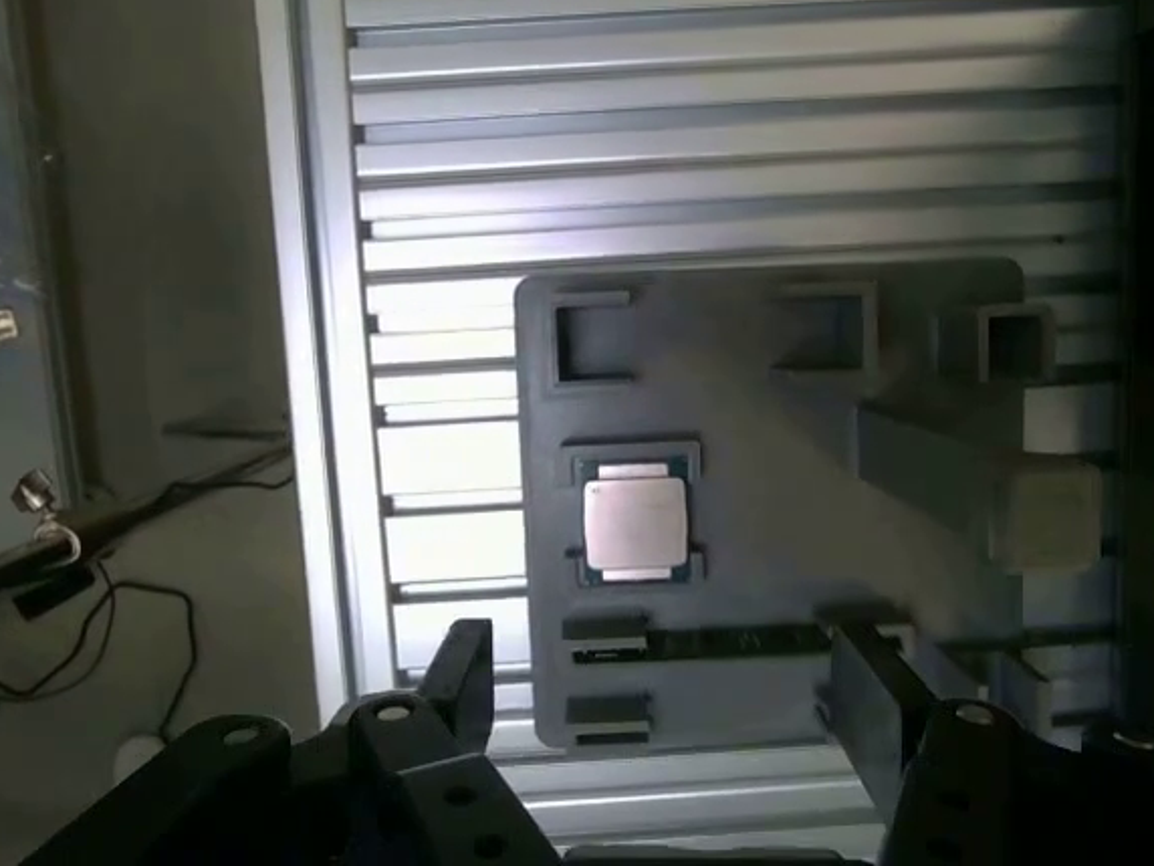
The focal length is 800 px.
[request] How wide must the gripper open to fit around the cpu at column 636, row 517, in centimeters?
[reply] 4.2 centimeters
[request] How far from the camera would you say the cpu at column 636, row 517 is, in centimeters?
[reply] 32.0 centimeters
